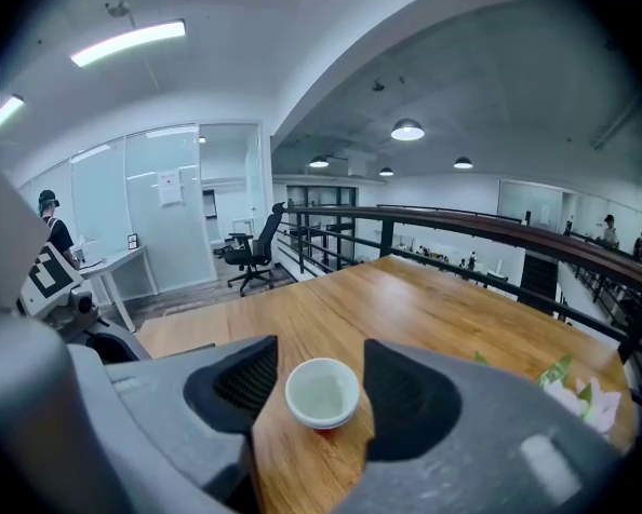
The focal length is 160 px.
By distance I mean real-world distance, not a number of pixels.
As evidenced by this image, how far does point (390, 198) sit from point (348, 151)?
2.655 metres

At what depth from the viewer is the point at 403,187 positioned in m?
5.594

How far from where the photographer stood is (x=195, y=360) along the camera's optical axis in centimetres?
5.1

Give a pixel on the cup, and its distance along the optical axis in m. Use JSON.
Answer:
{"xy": [322, 394], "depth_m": 0.153}

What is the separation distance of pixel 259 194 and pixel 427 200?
5.375m

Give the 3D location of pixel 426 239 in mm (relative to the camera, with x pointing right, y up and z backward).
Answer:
(3554, 610, -5012)

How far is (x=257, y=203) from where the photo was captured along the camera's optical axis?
2842 millimetres

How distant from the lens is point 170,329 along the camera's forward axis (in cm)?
30.6

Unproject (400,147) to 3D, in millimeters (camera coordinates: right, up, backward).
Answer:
(2742, 3770, -4753)

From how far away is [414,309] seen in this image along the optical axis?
0.386 m

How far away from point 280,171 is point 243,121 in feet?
9.344

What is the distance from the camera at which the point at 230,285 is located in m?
2.153

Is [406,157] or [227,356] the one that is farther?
[406,157]

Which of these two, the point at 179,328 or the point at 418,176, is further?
the point at 418,176

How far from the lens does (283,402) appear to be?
193 millimetres

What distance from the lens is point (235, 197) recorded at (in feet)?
14.015

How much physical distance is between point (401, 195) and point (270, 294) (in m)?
6.701

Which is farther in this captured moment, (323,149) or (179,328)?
(323,149)
